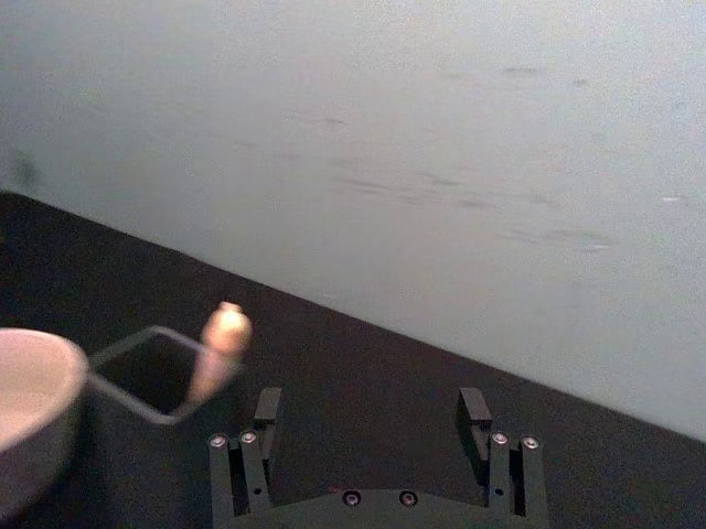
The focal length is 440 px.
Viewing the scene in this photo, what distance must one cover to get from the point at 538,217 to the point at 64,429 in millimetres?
405

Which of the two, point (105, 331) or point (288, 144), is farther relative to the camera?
point (288, 144)

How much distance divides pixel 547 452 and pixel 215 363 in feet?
0.957

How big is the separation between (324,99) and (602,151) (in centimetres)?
26.9

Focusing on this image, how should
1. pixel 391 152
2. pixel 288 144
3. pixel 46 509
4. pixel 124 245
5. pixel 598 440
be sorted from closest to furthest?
pixel 46 509, pixel 598 440, pixel 391 152, pixel 288 144, pixel 124 245

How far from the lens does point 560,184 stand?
0.381 m

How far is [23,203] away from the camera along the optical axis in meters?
0.749

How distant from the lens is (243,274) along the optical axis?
1.957 ft

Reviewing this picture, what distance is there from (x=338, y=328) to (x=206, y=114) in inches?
12.19

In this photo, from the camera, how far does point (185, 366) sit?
0.805 ft

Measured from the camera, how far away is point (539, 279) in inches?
16.43

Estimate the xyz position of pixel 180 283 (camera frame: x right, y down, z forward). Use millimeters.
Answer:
(-215, 24, 548)

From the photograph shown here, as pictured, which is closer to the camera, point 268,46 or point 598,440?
point 598,440

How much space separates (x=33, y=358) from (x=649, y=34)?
51.3 cm

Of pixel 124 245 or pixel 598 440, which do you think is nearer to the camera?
pixel 598 440

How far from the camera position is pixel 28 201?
0.761m

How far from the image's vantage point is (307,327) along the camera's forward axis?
0.487m

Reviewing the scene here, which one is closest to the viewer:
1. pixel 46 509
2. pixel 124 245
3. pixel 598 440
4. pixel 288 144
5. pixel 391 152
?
pixel 46 509

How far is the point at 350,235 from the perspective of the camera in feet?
1.639

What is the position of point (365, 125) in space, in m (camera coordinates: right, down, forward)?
(0.016, -0.144, 0.447)

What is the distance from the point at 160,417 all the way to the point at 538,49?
1.247 feet

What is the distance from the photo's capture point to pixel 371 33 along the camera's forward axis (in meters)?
0.413

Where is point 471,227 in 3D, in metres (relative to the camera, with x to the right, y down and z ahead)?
(0.120, -0.037, 0.431)
